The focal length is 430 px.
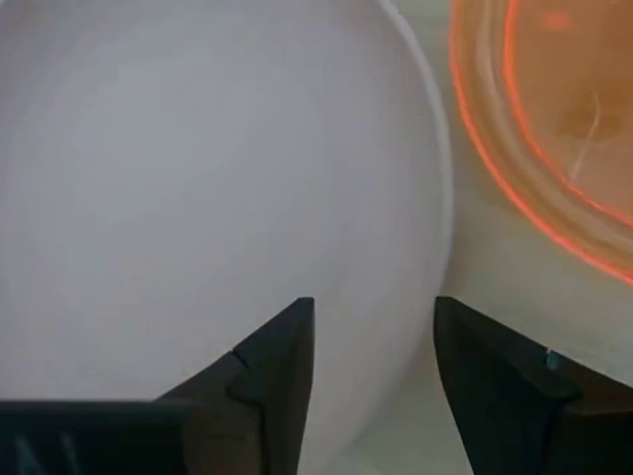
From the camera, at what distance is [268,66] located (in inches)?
5.51

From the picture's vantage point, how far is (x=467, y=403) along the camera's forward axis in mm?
84

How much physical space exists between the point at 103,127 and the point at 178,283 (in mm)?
65

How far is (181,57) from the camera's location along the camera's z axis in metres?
0.151

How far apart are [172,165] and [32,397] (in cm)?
9.9

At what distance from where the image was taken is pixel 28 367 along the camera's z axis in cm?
16.0

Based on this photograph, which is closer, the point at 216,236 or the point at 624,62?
the point at 624,62

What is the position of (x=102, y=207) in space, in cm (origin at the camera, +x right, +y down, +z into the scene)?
(-7.8, -1.1, 15.8)

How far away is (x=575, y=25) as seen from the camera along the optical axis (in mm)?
113

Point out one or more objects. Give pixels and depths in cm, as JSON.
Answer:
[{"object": "orange plate", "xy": [608, 119], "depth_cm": 11.0}]

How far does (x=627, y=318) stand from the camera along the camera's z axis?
0.356ft

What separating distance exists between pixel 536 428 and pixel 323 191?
0.089 meters

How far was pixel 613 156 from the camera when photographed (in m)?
0.109

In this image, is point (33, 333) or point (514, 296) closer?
point (514, 296)

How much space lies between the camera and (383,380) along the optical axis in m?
0.126

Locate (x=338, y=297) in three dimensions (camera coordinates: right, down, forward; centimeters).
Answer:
(0.7, 1.8, 13.1)

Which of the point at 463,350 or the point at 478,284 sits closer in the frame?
the point at 463,350
